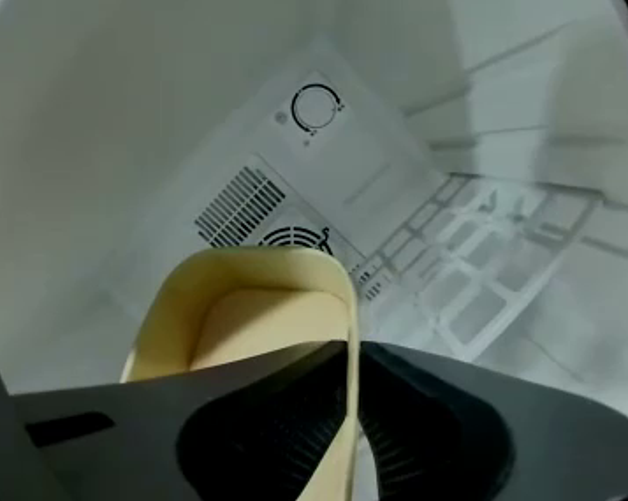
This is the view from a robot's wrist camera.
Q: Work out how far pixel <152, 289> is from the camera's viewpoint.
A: Roughly 27.9cm.
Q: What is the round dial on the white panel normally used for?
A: Adjusting a setting, such as temperature
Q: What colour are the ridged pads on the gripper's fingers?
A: Black
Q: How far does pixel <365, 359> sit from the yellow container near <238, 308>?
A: Roughly 8.9cm.
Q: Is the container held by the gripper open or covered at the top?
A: Open
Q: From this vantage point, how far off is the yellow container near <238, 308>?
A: Roughly 16.0cm.
